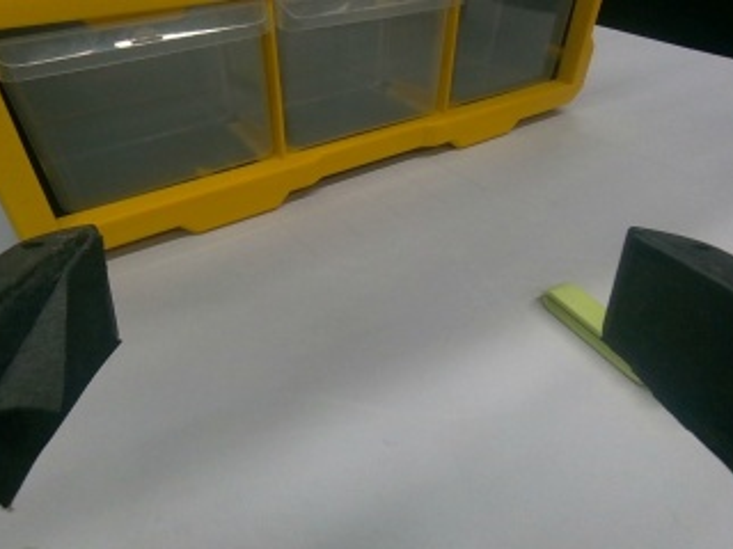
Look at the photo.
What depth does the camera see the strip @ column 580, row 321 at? I'd say 21 centimeters.
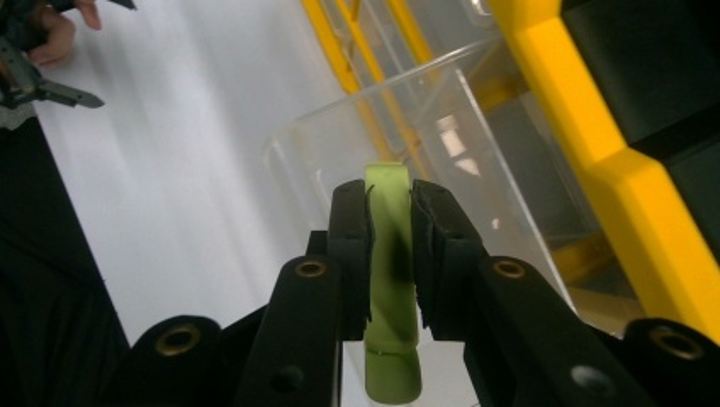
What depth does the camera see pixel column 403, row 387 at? I'd say 9 centimeters.
